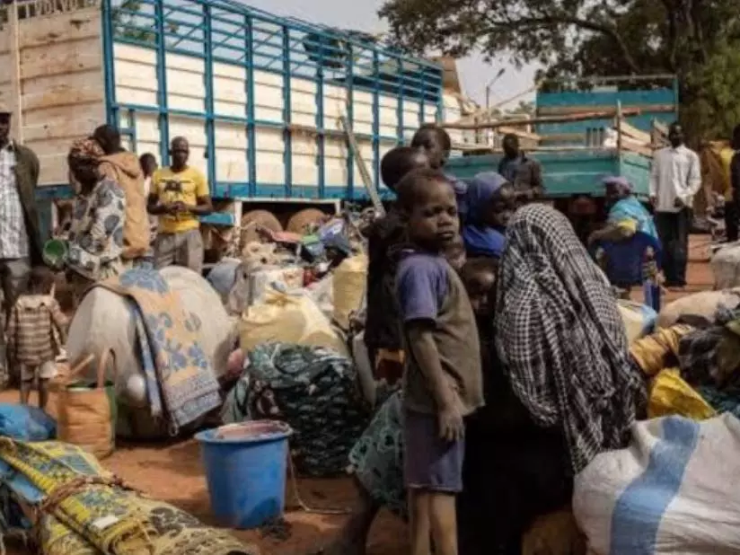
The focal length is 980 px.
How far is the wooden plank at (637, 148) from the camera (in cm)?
1180.1
